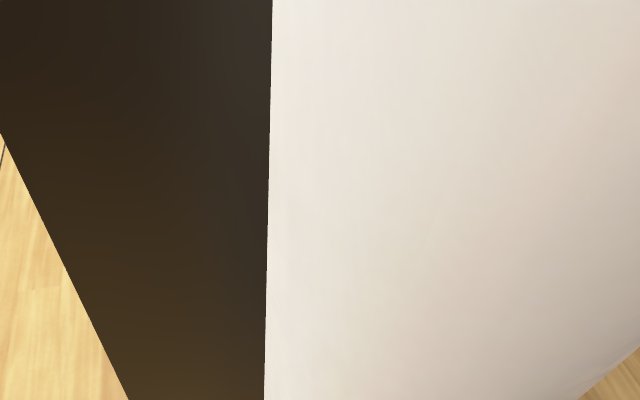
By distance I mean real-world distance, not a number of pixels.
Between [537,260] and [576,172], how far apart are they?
0.136 feet

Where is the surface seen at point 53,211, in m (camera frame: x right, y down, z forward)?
(-0.314, 0.014, 0.582)

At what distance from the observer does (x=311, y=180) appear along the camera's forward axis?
22.0 cm

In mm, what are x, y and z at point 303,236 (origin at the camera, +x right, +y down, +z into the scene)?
(-8, 19, 250)

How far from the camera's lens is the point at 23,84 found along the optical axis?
1.518ft

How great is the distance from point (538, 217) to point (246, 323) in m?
0.787

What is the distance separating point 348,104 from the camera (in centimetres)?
17.6

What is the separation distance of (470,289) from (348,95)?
90mm

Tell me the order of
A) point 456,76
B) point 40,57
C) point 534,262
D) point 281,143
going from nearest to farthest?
1. point 456,76
2. point 534,262
3. point 281,143
4. point 40,57

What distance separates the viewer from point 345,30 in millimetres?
160

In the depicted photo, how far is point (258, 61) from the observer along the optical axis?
1.681 ft

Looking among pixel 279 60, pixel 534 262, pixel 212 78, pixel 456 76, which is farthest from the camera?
pixel 212 78

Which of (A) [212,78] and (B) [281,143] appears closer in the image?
(B) [281,143]

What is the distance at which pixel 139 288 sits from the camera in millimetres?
732

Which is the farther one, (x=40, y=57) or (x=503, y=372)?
(x=40, y=57)

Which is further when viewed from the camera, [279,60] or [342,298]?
[342,298]

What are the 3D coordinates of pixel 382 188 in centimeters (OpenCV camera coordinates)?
(2.3, -0.4, 18.5)

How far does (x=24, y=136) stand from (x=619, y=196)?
1.741 ft

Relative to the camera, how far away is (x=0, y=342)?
1330mm

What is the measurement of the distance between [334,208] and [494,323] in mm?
82

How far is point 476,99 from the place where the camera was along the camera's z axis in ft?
0.465

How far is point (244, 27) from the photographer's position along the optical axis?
48.1 centimetres

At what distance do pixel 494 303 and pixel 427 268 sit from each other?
30mm
